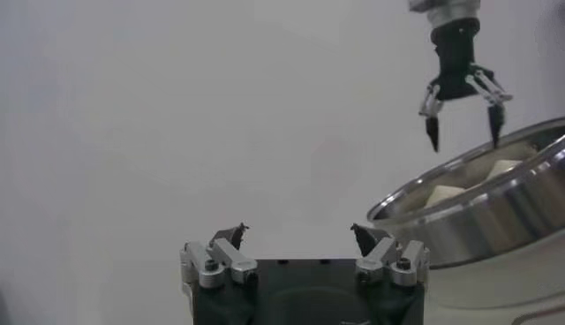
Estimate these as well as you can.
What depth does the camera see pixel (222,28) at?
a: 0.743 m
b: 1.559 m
a: 0.743 m
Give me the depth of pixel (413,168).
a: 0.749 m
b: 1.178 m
a: 0.749 m
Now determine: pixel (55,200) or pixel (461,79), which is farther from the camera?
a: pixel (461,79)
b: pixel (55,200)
b: pixel (55,200)
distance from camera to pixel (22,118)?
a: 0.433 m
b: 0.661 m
b: 0.661 m
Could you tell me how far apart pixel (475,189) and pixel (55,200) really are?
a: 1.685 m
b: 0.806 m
b: 0.806 m
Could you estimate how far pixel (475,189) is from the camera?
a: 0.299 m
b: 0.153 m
a: 0.299 m
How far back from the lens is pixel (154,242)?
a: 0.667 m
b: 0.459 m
a: 0.667 m
